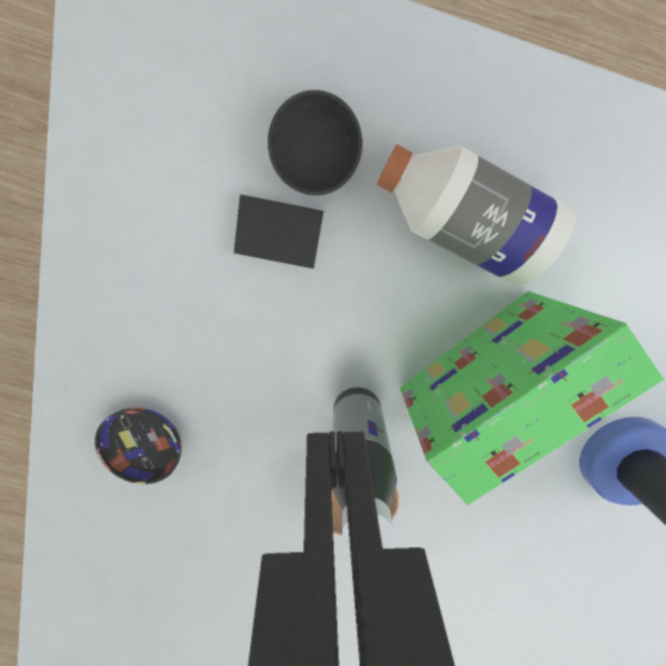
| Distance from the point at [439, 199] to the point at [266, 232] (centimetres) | 13.8 cm |
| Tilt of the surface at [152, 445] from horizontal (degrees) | 0 deg |
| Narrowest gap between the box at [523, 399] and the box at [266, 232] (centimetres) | 13.9 cm |
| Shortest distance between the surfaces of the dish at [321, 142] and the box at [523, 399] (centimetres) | 17.1 cm |
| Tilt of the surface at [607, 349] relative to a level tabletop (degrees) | 0 deg |
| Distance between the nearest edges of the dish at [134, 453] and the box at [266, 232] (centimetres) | 17.3 cm |
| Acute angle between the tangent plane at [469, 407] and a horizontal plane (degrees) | 90 deg |
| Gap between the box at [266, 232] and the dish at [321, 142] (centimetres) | 1.1 cm |
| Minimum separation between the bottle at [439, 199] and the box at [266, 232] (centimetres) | 4.8 cm |
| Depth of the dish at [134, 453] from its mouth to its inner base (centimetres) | 1.5 cm |
